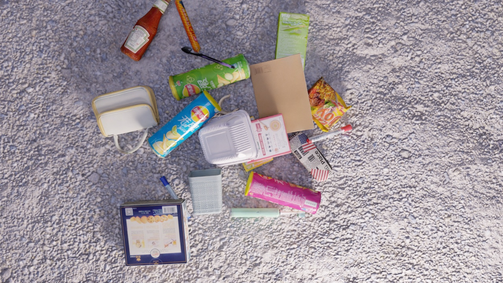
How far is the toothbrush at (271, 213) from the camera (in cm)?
105.9
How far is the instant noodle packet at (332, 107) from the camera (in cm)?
103.1
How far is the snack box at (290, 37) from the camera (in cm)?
101.8
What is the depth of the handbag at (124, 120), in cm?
100.3
